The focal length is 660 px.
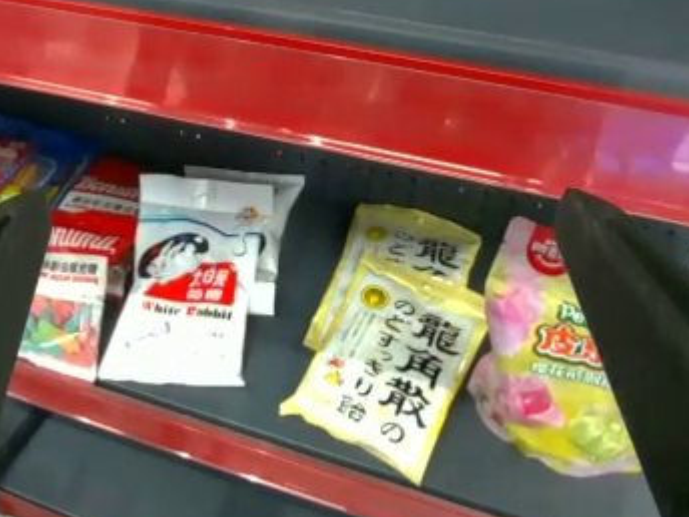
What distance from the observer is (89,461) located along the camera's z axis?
0.942m

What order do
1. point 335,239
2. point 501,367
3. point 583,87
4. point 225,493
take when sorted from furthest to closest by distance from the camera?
point 225,493
point 335,239
point 501,367
point 583,87

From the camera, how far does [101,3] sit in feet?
0.794

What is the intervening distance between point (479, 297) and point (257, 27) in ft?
1.542

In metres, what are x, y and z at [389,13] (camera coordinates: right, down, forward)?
(0.016, -0.090, 0.242)

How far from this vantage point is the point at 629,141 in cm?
22.7

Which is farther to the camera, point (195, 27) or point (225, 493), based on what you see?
point (225, 493)

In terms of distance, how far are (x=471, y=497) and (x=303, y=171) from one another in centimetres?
37.1

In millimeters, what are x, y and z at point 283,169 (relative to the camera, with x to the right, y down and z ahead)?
(-70, -100, 740)

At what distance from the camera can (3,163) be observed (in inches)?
28.17

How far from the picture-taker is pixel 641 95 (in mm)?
221

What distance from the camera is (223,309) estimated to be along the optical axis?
610 mm

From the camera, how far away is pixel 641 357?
0.106 metres

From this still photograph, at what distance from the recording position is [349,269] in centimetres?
66.7

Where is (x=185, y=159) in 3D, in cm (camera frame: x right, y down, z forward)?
(-18.9, -11.7, 75.7)

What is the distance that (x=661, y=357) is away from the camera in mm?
100

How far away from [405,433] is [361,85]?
0.397 meters

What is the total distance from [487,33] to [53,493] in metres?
0.931

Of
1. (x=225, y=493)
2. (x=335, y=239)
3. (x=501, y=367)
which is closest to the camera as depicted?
(x=501, y=367)

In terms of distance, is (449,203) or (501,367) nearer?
(501,367)

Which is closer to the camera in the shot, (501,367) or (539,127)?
(539,127)

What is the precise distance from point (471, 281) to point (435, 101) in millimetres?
480

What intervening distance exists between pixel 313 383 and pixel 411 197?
9.92 inches
